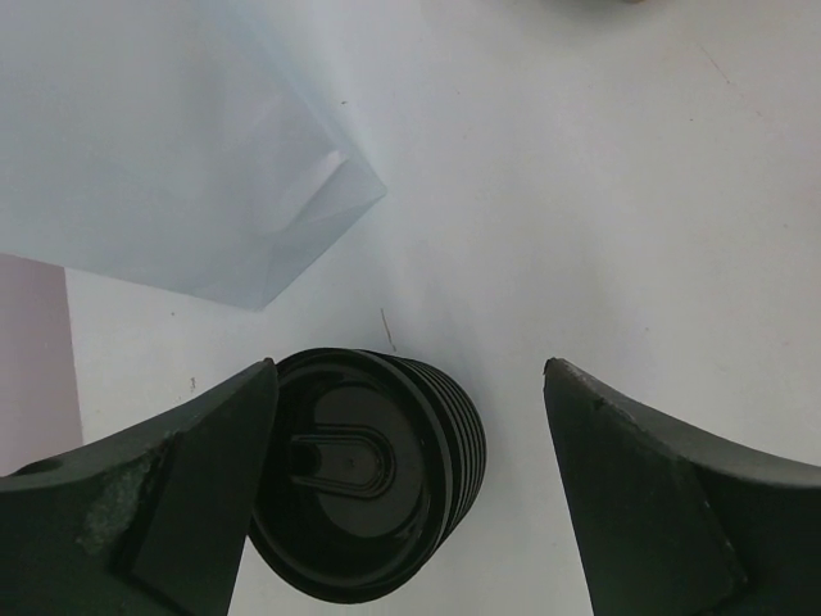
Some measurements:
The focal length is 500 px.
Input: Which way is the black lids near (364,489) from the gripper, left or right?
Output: Left.
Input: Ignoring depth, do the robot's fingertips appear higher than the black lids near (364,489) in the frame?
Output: Yes.
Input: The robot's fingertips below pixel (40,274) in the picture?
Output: Yes.
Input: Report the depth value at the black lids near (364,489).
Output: Around 8 inches.
